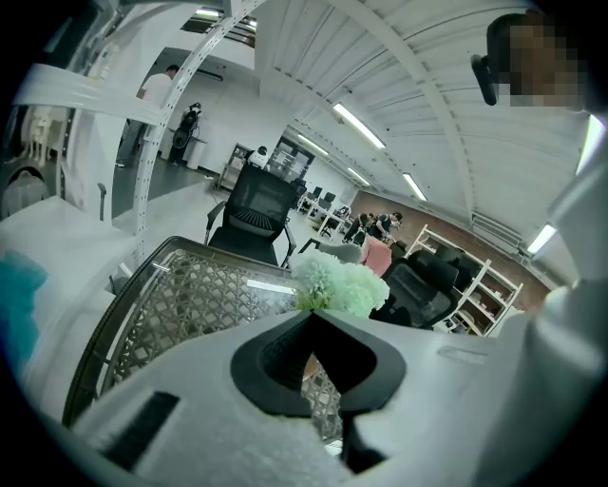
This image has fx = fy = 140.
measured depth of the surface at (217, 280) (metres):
0.38
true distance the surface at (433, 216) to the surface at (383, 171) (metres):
2.14
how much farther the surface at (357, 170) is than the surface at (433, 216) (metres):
1.01
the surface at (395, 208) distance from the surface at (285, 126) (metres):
4.43
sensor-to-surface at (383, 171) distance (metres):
4.03
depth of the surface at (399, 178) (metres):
3.46
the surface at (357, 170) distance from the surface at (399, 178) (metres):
1.58
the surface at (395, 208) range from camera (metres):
4.59
